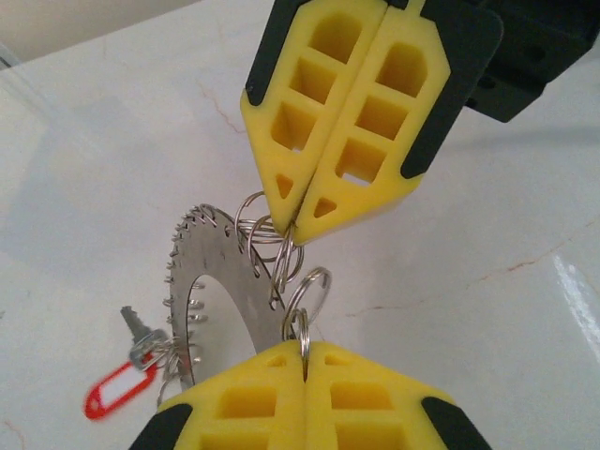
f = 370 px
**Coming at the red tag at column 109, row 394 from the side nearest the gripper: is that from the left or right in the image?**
right

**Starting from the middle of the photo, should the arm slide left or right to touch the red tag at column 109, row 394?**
left

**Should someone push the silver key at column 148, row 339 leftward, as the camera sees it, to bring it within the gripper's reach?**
no

